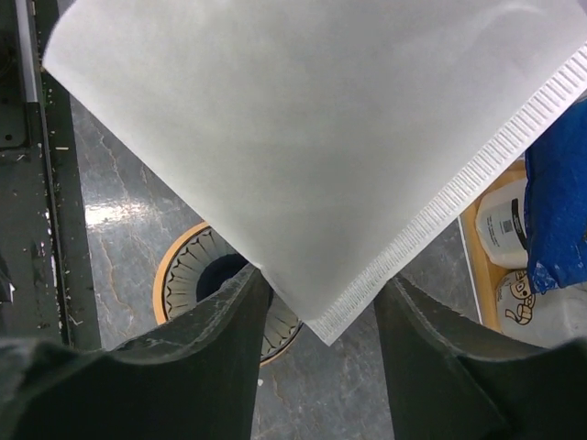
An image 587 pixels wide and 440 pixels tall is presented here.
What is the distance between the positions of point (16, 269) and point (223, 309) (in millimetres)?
412

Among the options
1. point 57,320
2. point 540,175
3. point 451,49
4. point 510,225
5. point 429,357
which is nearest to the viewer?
point 429,357

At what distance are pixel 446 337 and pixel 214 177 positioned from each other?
0.078 meters

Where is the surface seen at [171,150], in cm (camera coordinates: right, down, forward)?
(-3.5, -2.0, 11.7)

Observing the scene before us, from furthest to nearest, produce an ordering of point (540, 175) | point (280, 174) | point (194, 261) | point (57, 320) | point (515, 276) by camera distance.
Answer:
point (515, 276) → point (57, 320) → point (540, 175) → point (194, 261) → point (280, 174)

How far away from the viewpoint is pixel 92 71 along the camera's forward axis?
0.107 m

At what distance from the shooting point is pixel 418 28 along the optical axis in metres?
0.091

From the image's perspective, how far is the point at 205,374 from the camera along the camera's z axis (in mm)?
73

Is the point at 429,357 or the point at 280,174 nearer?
the point at 429,357

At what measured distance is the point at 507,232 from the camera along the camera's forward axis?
18.17 inches

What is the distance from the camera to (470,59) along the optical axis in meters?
0.091

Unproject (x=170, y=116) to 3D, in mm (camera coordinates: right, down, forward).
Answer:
(-34, -28, 112)

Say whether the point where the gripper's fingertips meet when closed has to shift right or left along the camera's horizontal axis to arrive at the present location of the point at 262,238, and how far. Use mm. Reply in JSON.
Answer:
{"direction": "left", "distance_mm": 20}

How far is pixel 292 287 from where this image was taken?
0.436 ft

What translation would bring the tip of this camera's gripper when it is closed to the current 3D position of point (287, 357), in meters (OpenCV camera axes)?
(-0.016, 0.139, 0.303)

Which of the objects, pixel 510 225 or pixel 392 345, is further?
pixel 510 225

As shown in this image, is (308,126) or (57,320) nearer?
(308,126)

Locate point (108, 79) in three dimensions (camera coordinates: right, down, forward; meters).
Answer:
(-0.048, -0.037, 0.108)

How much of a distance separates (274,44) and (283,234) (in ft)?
0.179

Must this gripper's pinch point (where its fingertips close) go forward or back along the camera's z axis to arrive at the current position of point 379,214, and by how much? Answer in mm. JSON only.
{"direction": "back", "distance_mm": 35}

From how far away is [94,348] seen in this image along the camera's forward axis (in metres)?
0.420

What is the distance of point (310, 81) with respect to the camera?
10.0cm

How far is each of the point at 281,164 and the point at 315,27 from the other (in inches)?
1.45

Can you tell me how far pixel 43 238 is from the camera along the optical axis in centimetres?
42.6

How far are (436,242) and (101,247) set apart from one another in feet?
1.324

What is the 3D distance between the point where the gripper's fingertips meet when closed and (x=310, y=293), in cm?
1.9

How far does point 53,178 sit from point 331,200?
429mm
